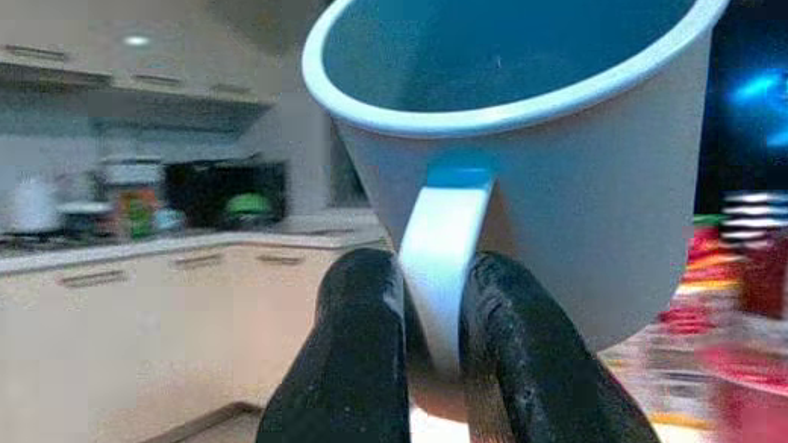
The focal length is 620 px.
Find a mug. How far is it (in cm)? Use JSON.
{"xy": [508, 78], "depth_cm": 16.9}
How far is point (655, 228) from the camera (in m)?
0.129
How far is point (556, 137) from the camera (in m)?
0.101
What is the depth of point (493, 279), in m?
0.082
